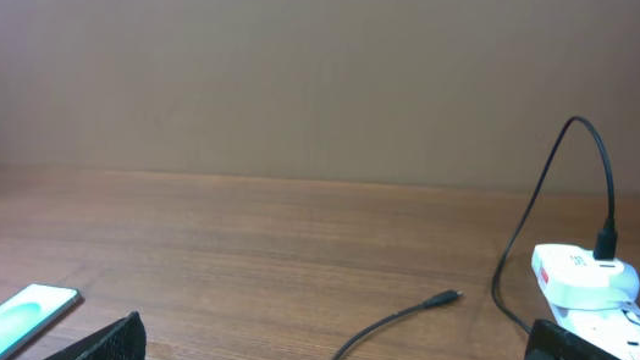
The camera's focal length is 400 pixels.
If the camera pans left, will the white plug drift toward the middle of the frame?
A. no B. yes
A
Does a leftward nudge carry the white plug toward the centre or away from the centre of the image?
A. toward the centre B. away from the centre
A
